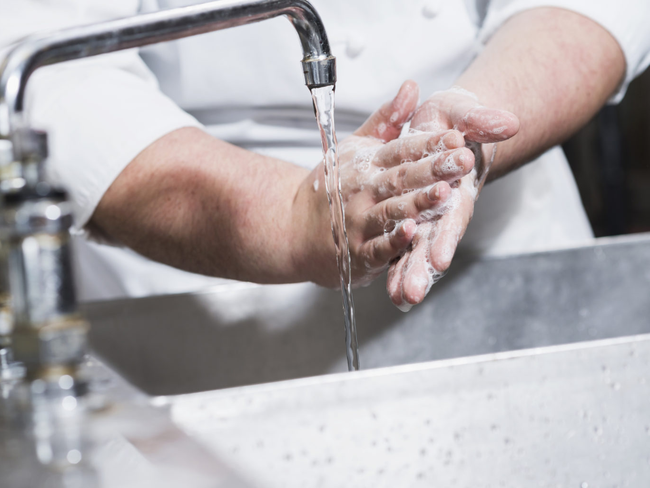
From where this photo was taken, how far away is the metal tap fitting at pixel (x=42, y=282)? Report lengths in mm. about 520 mm
